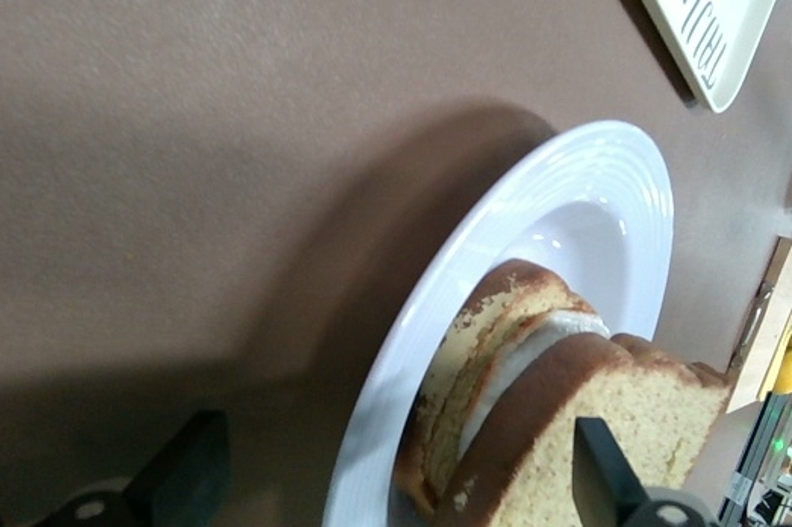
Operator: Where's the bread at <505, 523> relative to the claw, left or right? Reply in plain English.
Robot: Horizontally, the bread at <505, 523> is offset from the gripper to the right.
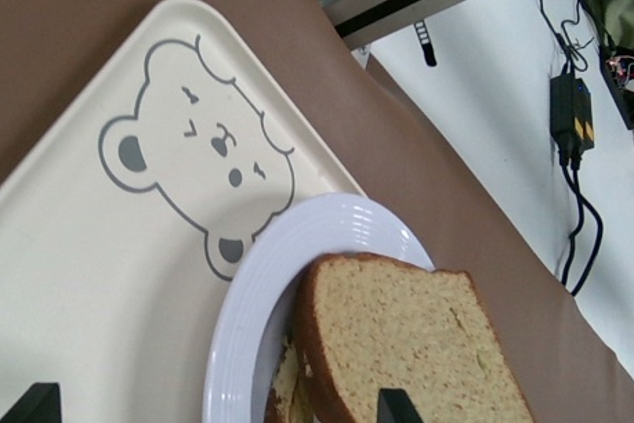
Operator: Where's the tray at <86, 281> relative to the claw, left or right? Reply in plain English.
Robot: Horizontally, the tray at <86, 281> is offset from the gripper to the left.
